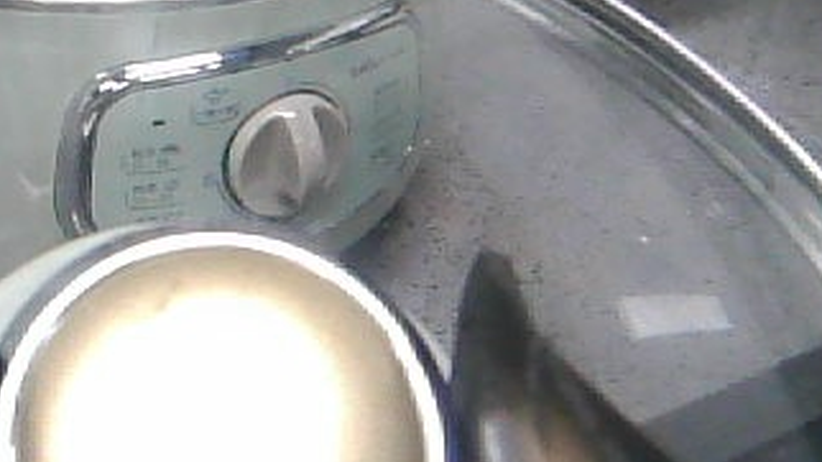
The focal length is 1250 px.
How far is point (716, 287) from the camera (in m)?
0.449
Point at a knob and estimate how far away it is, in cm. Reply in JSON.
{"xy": [284, 156], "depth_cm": 35.7}
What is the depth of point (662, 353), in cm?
42.1
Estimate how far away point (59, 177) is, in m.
0.350
